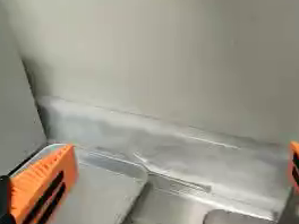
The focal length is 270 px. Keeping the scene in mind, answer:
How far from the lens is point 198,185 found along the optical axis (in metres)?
0.498

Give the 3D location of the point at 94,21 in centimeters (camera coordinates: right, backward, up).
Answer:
(-9.3, -46.1, 15.3)

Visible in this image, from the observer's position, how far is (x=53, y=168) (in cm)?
16.1

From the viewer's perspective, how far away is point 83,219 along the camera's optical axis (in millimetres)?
465

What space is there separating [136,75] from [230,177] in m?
0.246

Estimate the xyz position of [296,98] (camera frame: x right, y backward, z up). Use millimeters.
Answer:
(218, -380, 18)

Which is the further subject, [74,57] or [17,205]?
[74,57]

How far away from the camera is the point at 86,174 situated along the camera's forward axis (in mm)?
545

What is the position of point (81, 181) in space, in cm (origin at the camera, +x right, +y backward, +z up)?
(-12.6, -53.3, -12.9)

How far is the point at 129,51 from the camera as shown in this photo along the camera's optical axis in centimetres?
46.3

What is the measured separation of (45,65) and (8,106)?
12.0 cm

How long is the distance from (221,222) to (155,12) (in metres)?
0.343

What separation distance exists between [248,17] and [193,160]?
0.874 feet

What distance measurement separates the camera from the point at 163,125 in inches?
19.88

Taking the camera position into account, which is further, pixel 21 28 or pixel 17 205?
pixel 21 28

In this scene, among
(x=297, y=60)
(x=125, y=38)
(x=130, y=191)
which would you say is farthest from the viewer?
(x=130, y=191)

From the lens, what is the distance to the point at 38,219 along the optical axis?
0.482 feet

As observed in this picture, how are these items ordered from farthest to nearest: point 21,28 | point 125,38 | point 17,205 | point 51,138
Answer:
point 51,138
point 21,28
point 125,38
point 17,205

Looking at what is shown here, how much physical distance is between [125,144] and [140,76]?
146 millimetres

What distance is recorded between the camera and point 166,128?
500mm

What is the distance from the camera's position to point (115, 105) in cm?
54.3

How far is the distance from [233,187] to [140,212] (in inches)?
6.57

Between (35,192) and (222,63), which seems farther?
(222,63)
